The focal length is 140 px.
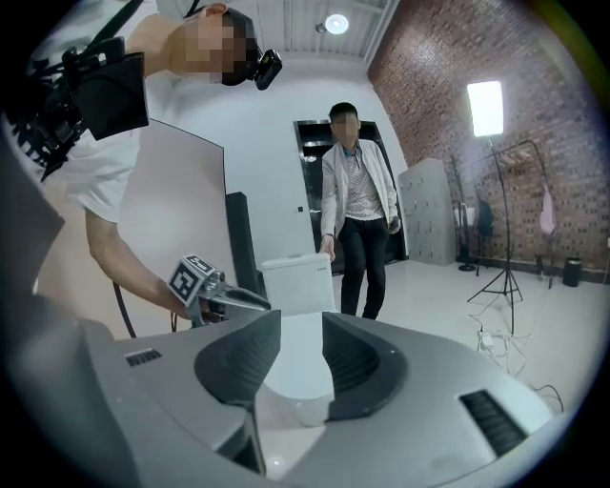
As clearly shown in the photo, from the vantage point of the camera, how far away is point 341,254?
9.189ft

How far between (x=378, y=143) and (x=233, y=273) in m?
3.690

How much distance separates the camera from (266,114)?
2.492 metres

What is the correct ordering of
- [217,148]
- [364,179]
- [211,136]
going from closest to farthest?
[364,179], [217,148], [211,136]

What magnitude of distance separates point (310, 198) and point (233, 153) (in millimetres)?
1836

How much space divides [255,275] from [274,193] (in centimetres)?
178.6

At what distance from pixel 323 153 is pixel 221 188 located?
7.754ft

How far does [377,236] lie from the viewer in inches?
38.16

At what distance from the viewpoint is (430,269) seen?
1.904 meters

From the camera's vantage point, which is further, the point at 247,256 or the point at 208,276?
the point at 247,256

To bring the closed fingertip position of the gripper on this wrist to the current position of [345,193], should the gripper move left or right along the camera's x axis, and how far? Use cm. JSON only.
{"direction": "right", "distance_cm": 31.3}

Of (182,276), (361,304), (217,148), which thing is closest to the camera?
(182,276)

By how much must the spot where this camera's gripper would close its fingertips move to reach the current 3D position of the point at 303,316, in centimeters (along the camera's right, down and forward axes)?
(2.3, 33.6, 59.4)

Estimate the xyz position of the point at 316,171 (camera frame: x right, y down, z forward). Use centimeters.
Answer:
(33.0, -142.8, 270.5)

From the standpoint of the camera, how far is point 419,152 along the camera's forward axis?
2.177m

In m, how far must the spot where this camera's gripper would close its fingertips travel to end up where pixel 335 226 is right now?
0.934

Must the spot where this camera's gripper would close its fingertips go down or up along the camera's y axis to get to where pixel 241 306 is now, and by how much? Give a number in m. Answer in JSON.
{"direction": "down", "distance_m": 0.061}

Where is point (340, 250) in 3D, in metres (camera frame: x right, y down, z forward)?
(0.799, 0.158, 2.796)

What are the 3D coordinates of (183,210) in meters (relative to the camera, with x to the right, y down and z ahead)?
(-0.822, -0.226, 0.838)

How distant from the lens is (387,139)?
8.615ft

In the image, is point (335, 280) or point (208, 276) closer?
point (208, 276)

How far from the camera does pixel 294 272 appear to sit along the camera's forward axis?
0.743 m

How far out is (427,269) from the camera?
6.334 feet

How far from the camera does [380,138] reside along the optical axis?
2602 millimetres

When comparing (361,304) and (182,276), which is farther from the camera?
(361,304)

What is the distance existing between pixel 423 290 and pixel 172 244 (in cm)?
246.8

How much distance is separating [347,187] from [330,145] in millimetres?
2326
